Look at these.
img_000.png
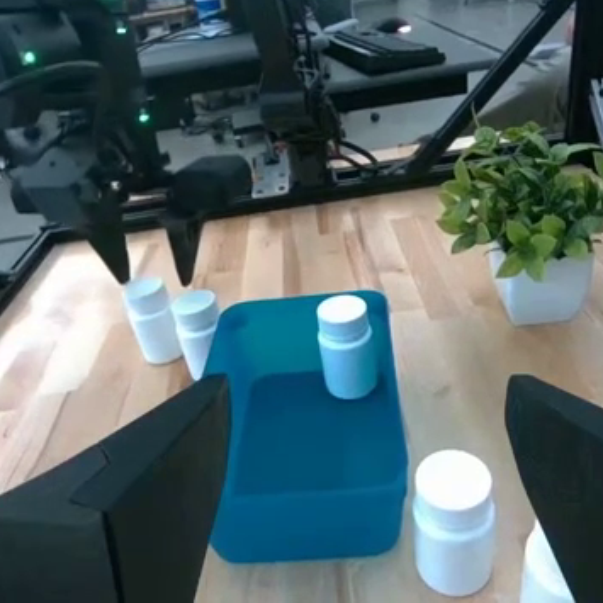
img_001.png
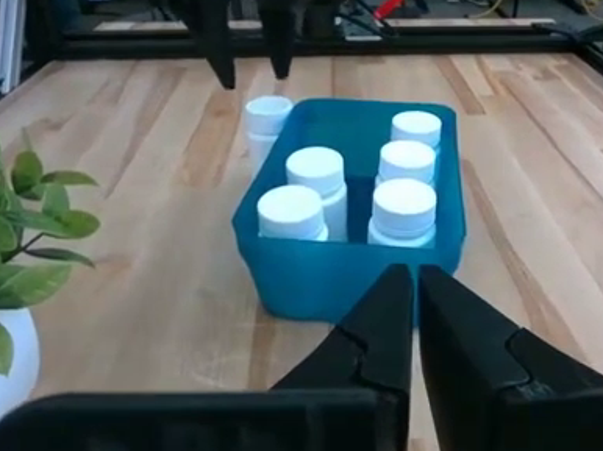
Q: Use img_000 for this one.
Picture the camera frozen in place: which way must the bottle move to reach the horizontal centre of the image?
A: left
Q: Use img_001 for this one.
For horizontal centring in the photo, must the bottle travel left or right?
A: left
